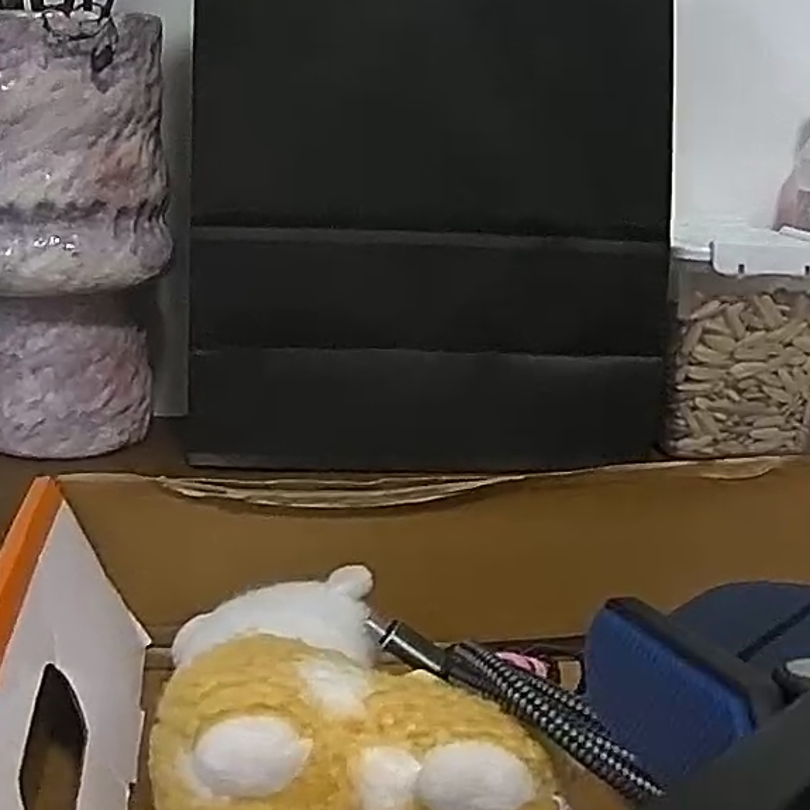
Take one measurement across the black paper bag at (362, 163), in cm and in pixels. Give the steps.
Real size ≈ 25.3 cm
Endpoints: (189, 161), (670, 167)
Size in pixels = √((670 - 189)² + (167 - 161)²) = 481 px
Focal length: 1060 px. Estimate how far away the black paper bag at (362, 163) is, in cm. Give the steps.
Depth = focal length × real size / size in pixels = 1060 × 25.3 / 481 = 55.8 cm
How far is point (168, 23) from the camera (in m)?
0.611
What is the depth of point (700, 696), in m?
0.107
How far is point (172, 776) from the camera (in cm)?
23.1
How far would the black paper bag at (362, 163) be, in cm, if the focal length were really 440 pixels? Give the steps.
Depth = focal length × real size / size in pixels = 440 × 25.3 / 481 = 23.1 cm
